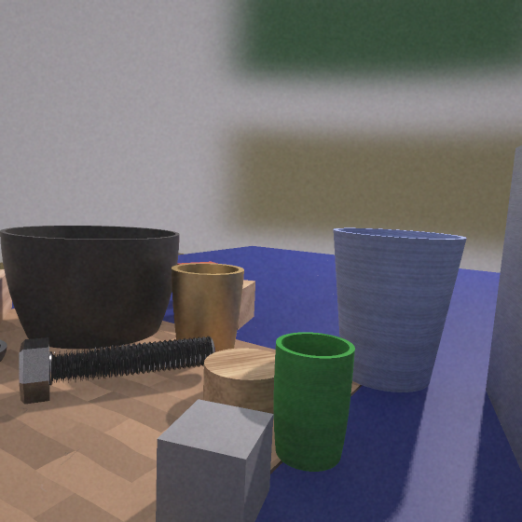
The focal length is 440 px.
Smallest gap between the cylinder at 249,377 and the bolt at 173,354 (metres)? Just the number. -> 0.009
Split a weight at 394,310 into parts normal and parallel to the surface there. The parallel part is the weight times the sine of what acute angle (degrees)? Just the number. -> 83
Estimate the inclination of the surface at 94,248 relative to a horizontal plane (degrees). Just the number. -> 89
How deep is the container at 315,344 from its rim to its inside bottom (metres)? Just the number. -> 0.048
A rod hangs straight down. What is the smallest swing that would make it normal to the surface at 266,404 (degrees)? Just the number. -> 90
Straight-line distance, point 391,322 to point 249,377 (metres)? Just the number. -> 0.095
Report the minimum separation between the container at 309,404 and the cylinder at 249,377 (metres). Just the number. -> 0.020
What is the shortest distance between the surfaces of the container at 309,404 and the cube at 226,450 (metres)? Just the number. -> 0.017
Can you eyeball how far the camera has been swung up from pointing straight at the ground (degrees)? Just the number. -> 82
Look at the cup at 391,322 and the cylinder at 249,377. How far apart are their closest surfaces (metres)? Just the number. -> 0.049
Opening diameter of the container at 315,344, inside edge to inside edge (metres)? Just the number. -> 0.031
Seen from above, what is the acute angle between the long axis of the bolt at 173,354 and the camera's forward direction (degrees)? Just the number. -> 64
